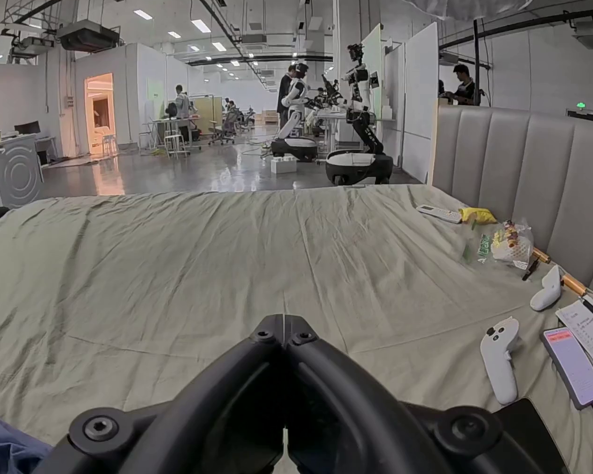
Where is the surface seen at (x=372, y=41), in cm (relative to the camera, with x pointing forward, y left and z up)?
(318.0, -119.2, 289.5)

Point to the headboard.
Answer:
(565, 184)

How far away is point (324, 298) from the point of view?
45.0 cm

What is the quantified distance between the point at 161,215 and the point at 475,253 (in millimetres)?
883

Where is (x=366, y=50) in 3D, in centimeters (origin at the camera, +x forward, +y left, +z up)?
(351.0, -118.6, 297.7)

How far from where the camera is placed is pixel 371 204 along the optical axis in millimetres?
870

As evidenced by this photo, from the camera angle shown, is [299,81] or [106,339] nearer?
[106,339]

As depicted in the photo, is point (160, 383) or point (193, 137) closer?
point (160, 383)

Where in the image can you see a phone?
[573,365]

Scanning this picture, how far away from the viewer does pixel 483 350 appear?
12.11 inches

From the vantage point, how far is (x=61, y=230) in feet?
2.083

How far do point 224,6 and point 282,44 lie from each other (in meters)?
2.153

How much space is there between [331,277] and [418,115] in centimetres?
288.7

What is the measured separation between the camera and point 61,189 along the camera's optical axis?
3170mm

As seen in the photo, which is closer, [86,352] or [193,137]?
[86,352]

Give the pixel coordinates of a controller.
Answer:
[499, 361]

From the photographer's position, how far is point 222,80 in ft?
20.595

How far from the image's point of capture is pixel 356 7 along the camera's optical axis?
4.369m

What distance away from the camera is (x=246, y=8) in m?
5.630

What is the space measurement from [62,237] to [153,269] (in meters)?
0.414
